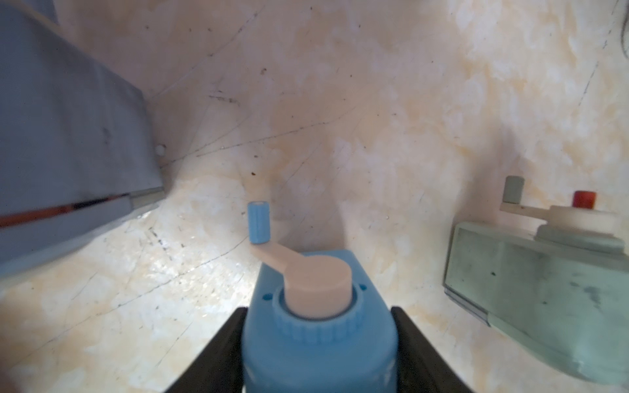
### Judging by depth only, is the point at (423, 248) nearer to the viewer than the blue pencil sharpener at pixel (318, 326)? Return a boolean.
False

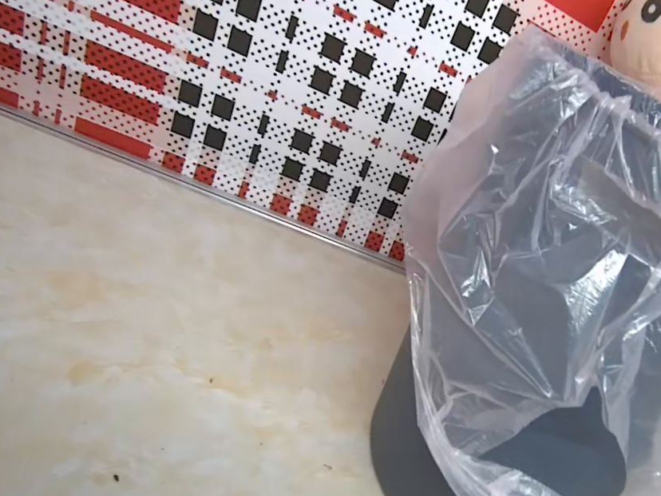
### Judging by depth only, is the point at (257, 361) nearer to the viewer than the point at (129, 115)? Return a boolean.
True

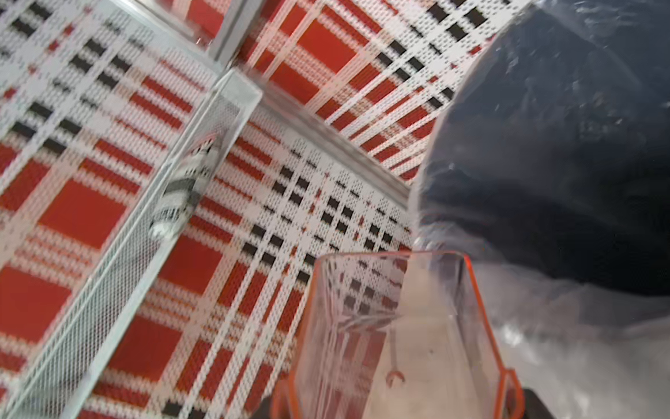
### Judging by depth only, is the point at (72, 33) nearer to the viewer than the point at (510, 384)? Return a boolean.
False

